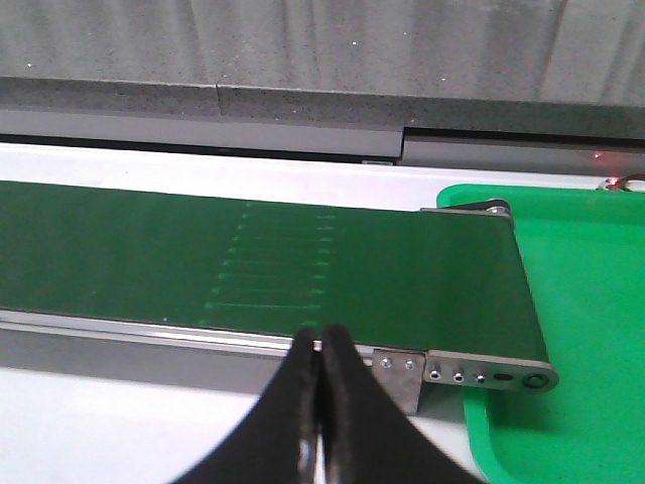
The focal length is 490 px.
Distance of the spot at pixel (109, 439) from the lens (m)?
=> 0.351
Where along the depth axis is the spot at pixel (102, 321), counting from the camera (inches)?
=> 13.5
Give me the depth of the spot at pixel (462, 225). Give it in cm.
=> 42.0
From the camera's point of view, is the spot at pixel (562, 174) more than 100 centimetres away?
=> no
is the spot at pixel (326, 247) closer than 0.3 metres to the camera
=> no
